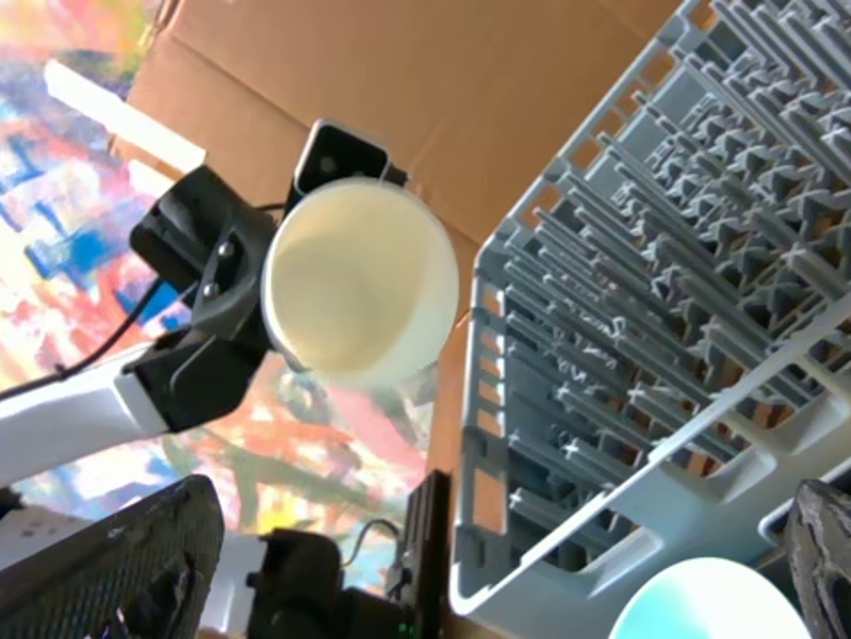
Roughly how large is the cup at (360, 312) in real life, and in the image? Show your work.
True size: about 8.8 cm
Endpoints: (360, 178), (360, 386)
Size in pixels = 386 - 178 = 208 px
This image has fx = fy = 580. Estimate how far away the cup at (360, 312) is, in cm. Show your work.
Depth = focal length * true size / size in pixels = 580 * 8.8 / 208 = 24.5 cm
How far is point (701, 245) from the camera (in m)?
0.467
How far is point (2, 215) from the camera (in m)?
0.931
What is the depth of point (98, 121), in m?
0.851
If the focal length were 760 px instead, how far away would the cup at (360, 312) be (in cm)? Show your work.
Depth = focal length * true size / size in pixels = 760 * 8.8 / 208 = 32.2 cm
